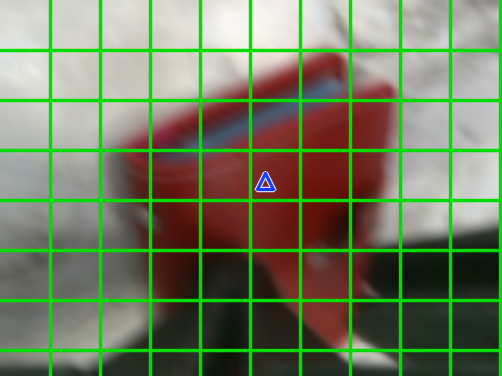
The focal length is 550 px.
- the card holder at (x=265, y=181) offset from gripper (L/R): right: 7mm
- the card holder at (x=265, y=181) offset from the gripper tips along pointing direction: 12mm
